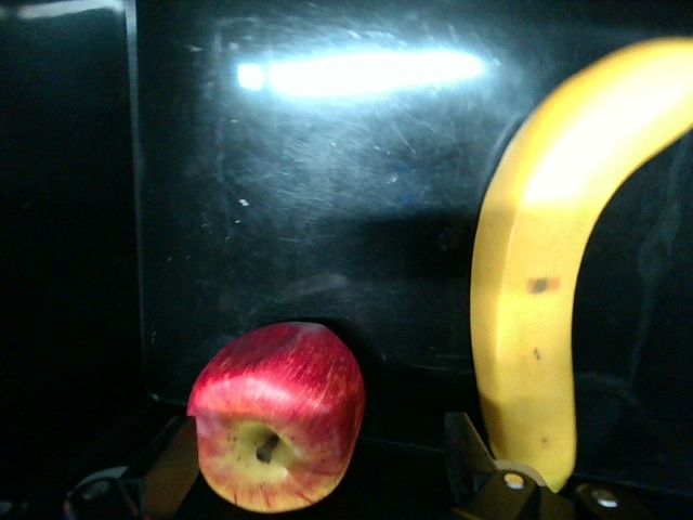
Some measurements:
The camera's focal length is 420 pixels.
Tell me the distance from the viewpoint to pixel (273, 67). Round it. 18 cm.
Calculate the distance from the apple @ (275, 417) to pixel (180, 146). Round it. 13 cm.
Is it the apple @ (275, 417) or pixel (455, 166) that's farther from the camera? Pixel (455, 166).
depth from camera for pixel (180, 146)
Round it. 19 cm.
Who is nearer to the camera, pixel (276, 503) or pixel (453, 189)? Pixel (276, 503).
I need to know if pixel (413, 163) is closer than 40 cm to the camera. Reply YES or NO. YES.
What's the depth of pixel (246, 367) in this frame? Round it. 15 cm.
